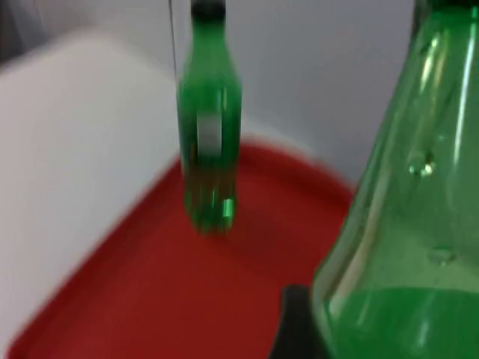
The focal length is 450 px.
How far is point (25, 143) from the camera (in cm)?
64.7
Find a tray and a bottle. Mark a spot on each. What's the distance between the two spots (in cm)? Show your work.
Tray: at (163, 291), depth ≈ 51.4 cm
Bottle: at (208, 96), depth ≈ 40.8 cm
Offset in the image plane ≈ 20.5 cm
Depth offset = 51.4 − 40.8 = 10.6 cm
Total distance = √(offset in the image plane² + depth offset²) = √(20.5² + 10.6²) = 23.1 cm
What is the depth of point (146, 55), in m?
0.750
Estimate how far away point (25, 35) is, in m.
0.983
